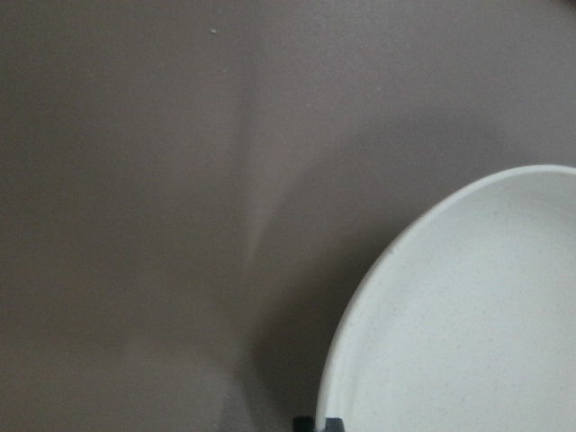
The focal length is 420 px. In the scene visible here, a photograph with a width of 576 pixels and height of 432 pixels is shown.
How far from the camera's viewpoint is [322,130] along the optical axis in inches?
7.32

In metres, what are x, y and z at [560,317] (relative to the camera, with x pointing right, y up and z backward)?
(0.136, -0.050, -0.209)

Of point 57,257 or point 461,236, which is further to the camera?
point 461,236

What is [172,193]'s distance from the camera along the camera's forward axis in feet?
0.546

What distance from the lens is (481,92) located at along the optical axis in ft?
0.698

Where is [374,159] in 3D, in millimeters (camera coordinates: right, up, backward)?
(40, 27, -195)

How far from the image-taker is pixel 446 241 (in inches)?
6.96

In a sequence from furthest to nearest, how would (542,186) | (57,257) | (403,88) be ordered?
1. (403,88)
2. (542,186)
3. (57,257)

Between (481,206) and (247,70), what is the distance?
0.370ft

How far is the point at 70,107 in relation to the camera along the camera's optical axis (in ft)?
0.503

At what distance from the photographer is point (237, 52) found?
0.172 m

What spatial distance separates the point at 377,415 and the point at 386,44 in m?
0.164

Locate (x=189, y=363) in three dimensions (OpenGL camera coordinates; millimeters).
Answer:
(-41, -59, -172)

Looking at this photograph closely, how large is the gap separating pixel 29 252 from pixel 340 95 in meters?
0.140

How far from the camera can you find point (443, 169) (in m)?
0.207

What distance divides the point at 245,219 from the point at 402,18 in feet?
0.394

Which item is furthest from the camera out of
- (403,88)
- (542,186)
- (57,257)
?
(403,88)

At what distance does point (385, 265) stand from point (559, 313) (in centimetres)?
11.3

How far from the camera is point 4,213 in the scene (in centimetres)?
14.8

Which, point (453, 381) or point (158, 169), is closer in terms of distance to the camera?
point (158, 169)

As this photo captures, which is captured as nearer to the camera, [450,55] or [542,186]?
[542,186]

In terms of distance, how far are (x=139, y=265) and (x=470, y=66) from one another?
0.183m

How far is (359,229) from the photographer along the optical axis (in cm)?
19.4
